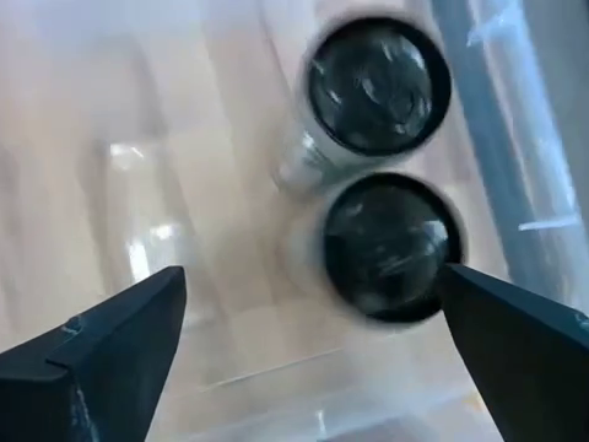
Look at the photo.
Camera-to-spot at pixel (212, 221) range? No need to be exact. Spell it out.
eleven inches
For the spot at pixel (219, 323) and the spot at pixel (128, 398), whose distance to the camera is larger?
the spot at pixel (219, 323)
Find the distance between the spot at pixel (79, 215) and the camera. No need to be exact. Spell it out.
eleven inches
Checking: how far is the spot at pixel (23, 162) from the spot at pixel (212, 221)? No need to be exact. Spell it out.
five inches
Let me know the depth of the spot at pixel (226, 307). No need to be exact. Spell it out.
eleven inches
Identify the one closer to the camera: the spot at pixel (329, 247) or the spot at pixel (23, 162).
the spot at pixel (329, 247)
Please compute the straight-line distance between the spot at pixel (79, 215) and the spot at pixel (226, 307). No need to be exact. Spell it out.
five inches
